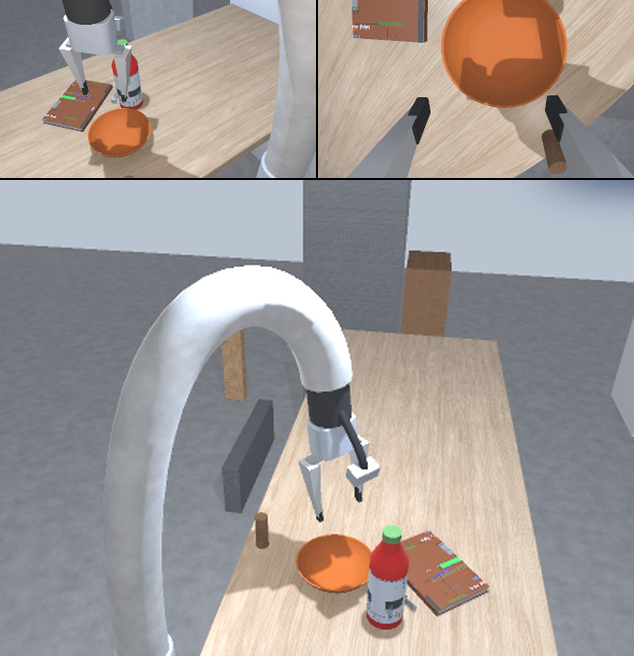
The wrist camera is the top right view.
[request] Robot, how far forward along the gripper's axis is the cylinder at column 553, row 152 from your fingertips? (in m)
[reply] Approximately 0.074 m
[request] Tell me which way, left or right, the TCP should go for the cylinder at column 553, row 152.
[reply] Right
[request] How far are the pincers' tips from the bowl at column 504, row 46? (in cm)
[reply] Approximately 13.9 cm
